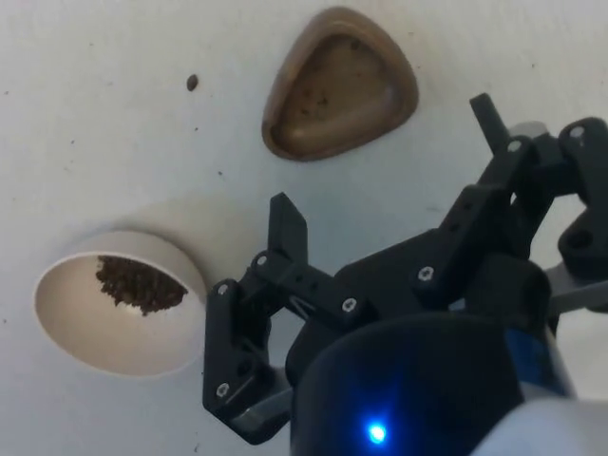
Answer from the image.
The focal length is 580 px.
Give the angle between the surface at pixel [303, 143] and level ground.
~19 degrees
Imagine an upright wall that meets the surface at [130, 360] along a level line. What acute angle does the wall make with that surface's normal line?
~72 degrees
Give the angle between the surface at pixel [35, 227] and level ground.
~0 degrees
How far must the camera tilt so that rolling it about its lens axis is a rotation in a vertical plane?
~54 degrees
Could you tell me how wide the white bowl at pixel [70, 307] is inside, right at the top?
~11.2 cm
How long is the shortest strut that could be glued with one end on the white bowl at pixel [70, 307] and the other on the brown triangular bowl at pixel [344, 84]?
~9.4 cm
